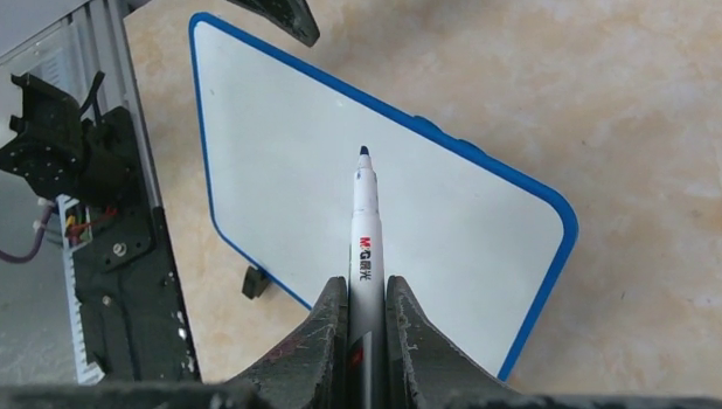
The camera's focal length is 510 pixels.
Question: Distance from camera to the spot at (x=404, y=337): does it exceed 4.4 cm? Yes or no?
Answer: yes

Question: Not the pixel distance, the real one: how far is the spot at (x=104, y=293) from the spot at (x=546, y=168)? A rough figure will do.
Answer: 45 cm

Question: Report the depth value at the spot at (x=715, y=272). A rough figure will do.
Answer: 35 cm

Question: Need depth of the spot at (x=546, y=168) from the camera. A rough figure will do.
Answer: 42 cm

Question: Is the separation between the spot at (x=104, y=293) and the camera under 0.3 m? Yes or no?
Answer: no

